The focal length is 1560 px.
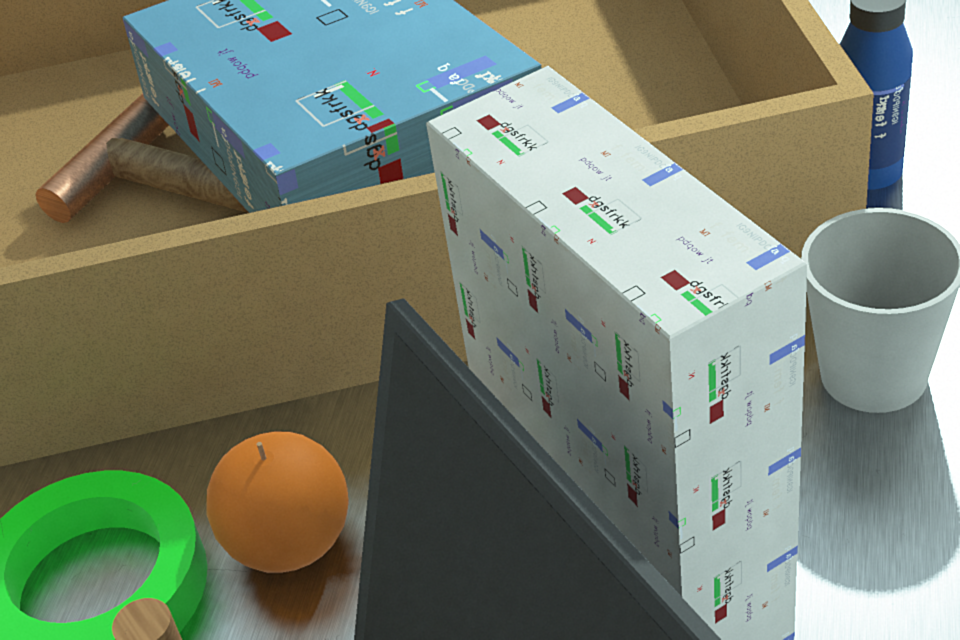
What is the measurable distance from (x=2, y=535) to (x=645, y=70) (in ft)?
1.669

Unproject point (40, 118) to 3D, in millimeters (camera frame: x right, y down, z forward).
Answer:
(-302, -138, 1069)

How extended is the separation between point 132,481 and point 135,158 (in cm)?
26.7

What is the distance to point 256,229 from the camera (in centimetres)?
76.4

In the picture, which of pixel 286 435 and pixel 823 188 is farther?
pixel 823 188

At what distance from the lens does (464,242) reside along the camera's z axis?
25.60 inches

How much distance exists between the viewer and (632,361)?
0.555 meters

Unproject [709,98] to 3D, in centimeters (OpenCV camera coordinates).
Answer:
(14.7, -14.1, 99.5)

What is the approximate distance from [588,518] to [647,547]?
4.78 inches

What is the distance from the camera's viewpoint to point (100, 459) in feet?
2.723

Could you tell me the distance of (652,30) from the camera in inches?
41.69

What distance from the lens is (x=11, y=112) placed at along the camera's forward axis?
3.540 ft

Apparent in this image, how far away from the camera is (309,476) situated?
727mm

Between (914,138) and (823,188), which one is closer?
(823,188)

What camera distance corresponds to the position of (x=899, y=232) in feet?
2.567

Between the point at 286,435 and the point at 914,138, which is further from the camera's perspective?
the point at 914,138

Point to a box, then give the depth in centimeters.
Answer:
(634,338), 54.5 centimeters

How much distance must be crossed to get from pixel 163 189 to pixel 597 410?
46.0 cm
